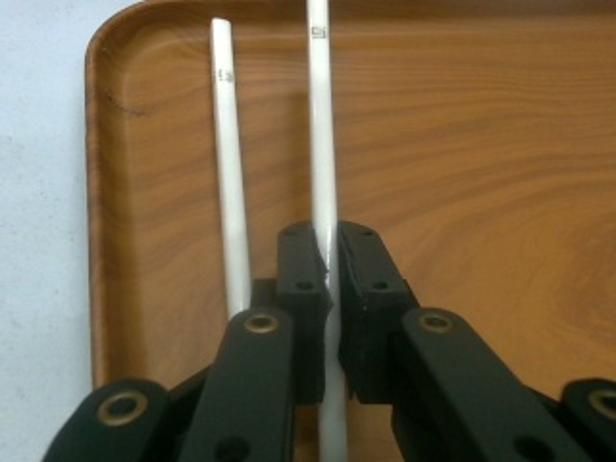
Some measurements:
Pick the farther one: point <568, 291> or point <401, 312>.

point <568, 291>

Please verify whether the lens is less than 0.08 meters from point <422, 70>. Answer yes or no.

no

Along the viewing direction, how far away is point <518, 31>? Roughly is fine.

0.19 meters

